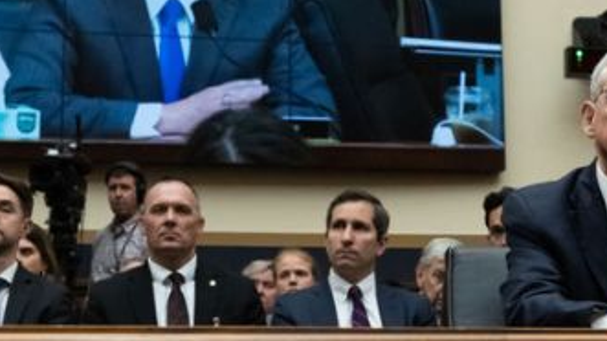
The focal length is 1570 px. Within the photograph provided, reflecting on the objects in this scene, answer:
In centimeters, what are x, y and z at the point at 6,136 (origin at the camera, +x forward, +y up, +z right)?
(677, 15, -126)

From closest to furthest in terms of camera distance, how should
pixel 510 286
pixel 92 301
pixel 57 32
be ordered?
pixel 510 286, pixel 92 301, pixel 57 32

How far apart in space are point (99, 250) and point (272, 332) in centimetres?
419

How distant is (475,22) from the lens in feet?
23.8

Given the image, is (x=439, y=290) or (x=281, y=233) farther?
(x=281, y=233)

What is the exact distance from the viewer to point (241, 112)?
698 centimetres

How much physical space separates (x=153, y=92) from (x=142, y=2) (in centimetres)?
41

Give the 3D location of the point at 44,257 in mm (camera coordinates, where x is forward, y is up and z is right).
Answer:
(5156, -281, -836)

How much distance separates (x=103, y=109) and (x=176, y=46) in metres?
0.43

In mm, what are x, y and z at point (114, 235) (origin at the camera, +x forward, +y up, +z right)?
(5498, -225, -653)

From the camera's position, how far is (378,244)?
187 inches

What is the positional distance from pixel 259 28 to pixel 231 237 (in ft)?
3.09

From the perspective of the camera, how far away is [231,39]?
7038 millimetres

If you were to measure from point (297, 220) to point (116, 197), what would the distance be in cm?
160

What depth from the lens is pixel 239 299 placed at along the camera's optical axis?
446 centimetres

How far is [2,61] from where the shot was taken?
678 cm

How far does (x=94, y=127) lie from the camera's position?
6.83 metres

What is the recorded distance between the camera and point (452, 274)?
2.73 meters

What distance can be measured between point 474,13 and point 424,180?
81 cm

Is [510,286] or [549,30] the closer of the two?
[510,286]

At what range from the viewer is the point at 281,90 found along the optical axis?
7.04 m

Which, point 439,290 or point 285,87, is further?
point 285,87

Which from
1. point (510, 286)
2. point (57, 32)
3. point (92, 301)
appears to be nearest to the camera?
point (510, 286)
